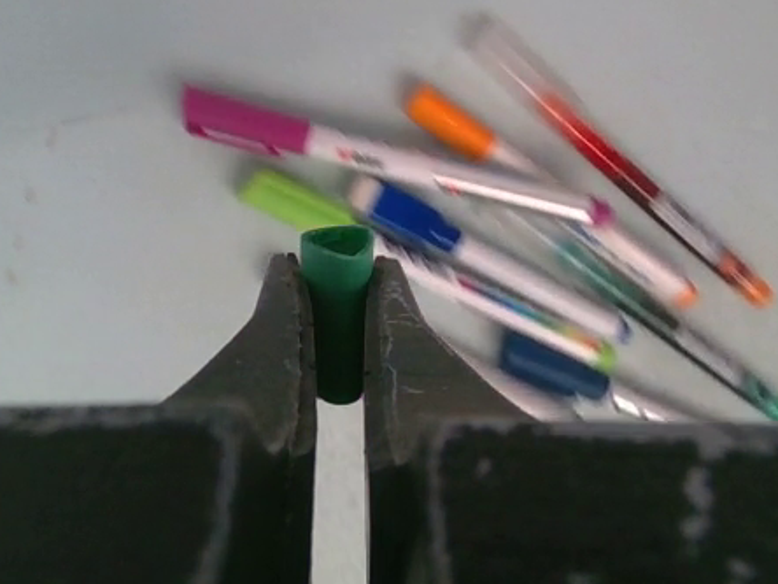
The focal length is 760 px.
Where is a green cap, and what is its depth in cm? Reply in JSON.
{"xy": [272, 192], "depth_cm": 23.8}
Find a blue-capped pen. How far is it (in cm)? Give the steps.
Location: (400, 216)
Endpoints: (349, 189), (629, 329)
Size in the image = sqrt((629 - 349)^2 + (329 - 189)^2) = 313 px
True size: about 11.0 cm
Distance = focal length * true size / size in the image = 760 * 11.0 / 313 = 26.7 cm
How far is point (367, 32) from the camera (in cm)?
24.8
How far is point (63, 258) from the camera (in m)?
0.241
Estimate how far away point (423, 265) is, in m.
0.248
